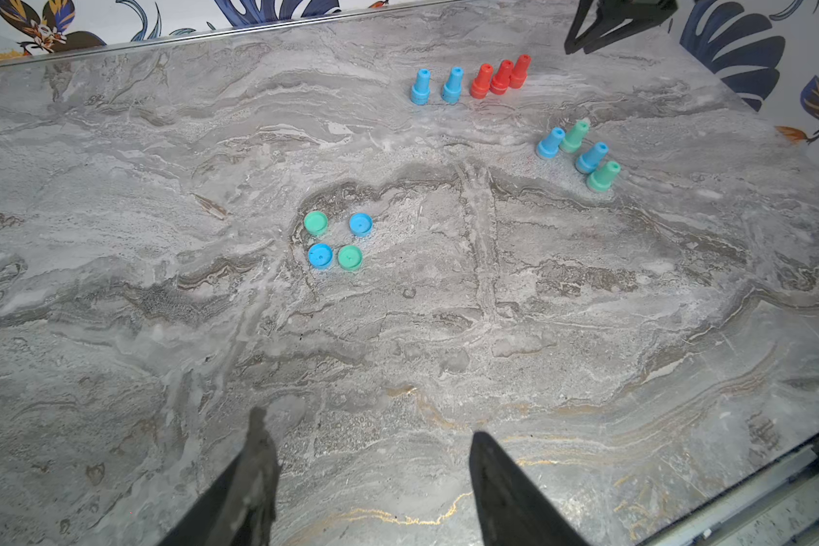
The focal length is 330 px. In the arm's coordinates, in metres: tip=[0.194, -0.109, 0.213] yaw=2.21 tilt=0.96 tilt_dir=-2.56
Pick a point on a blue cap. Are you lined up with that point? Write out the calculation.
Blue cap: pixel (320, 252)
Going straight down, the gripper lands at: (354, 451)
Offset right in the picture ≈ -0.041 m
Offset up in the picture ≈ 0.176 m
Picture right, in the arm's axes = (cos(yaw), sin(yaw)) = (cos(2.21), sin(2.21)) = (-0.597, 0.803)
Picture up, in the arm's axes = (-sin(yaw), cos(yaw)) = (-0.803, -0.597)
Move = offset right × picture right + offset up × picture up = -0.041 × (-0.597, 0.803) + 0.176 × (-0.803, -0.597) = (-0.117, -0.138) m
Goal = tip + move = (0.194, -0.109) + (-0.117, -0.138) = (0.077, -0.247) m
Length of the move = √((-0.117)² + (-0.138)²) = 0.181 m
Lined up (within 0.02 m)? 0.181 ≥ 0.02, so no
